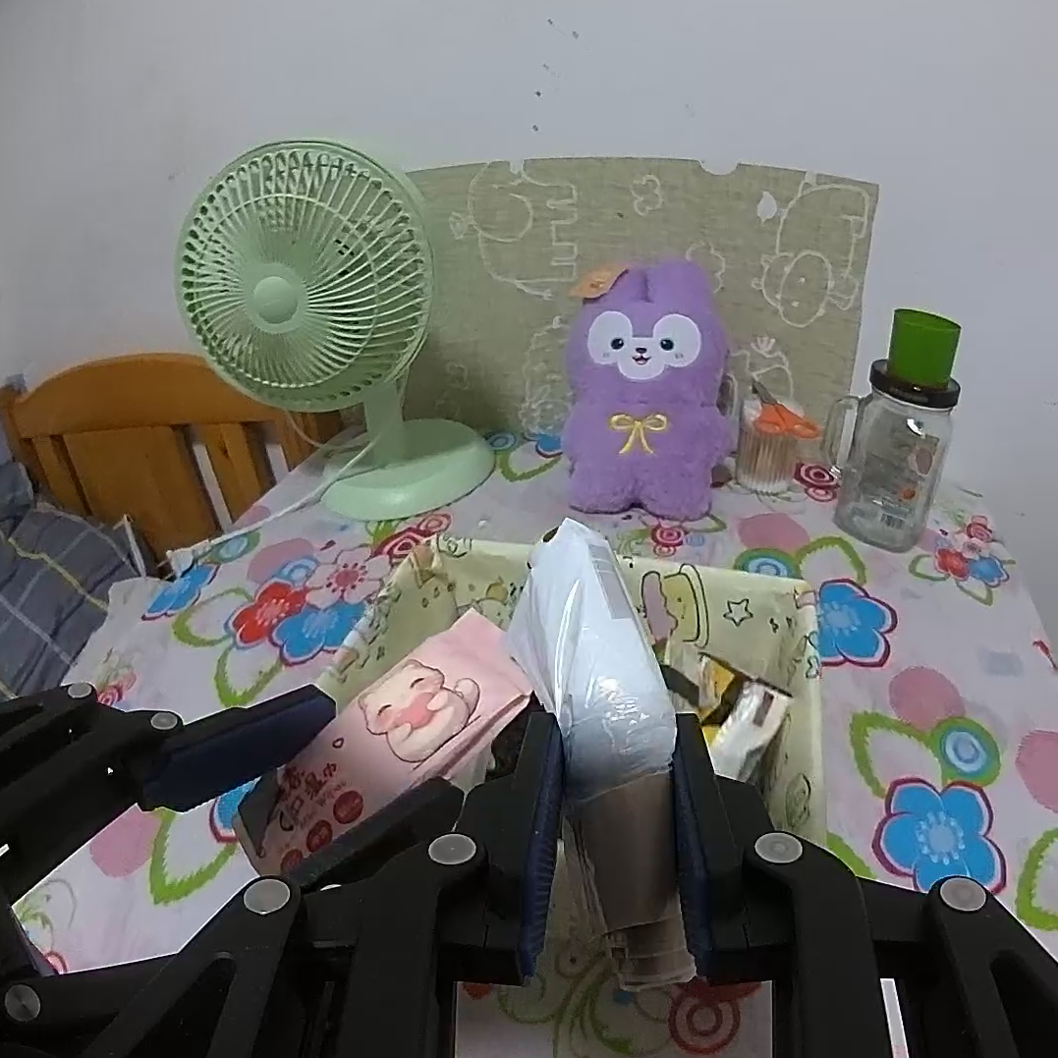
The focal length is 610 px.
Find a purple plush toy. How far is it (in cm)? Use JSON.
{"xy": [645, 409], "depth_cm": 45.1}
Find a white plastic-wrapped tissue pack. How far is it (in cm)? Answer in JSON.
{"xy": [596, 675], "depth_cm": 11.3}
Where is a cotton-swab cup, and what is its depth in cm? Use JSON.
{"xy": [767, 447], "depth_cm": 49.1}
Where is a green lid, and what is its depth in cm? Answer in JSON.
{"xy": [922, 350], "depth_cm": 36.6}
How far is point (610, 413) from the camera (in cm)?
45.9
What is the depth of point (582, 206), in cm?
46.8
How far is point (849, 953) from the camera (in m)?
0.057
